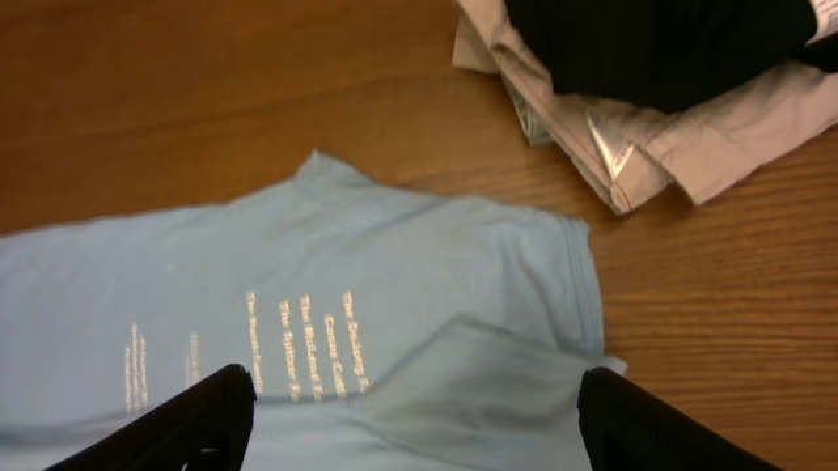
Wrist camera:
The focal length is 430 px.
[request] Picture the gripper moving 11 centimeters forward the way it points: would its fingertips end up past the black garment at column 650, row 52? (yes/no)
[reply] No
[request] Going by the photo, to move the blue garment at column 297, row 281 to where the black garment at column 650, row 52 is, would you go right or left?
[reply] Right
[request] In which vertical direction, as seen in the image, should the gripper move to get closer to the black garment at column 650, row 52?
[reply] Up
